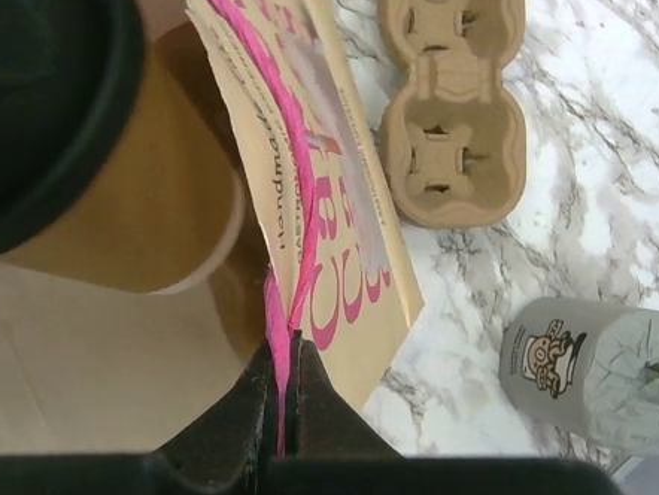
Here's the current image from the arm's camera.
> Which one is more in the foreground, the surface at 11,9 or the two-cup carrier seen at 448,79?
surface at 11,9
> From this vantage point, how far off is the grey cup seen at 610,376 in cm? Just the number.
38.5
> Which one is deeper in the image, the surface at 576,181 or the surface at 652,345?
surface at 576,181
